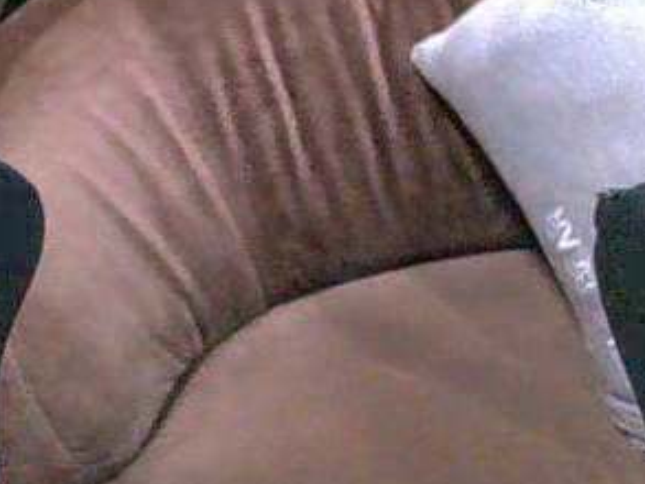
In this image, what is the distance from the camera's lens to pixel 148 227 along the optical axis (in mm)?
778

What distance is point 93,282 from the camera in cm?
71.8

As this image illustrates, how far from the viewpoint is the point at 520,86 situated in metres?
0.711

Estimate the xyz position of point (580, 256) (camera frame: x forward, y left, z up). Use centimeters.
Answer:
(66.7, -18.4, -0.8)

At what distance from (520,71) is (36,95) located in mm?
397

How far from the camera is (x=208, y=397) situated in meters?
0.797

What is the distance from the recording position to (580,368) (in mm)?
733

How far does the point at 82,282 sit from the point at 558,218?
1.202 feet

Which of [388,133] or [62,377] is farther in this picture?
[388,133]

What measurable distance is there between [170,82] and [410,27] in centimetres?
23.4

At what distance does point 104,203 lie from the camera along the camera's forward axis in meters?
0.743

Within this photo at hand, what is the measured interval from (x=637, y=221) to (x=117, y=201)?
0.691m

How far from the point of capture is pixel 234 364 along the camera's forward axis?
2.718ft

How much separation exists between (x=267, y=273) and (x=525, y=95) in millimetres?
309

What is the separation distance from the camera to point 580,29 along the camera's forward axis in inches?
26.88

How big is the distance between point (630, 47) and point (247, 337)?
0.423 metres

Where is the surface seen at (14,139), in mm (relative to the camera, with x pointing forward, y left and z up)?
(702, 247, 82)

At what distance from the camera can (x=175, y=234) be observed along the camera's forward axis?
803 millimetres

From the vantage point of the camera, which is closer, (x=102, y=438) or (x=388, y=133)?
(x=102, y=438)

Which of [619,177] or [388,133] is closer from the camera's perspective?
[619,177]

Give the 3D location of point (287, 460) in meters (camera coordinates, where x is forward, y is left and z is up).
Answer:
(0.703, 0.027, -0.164)
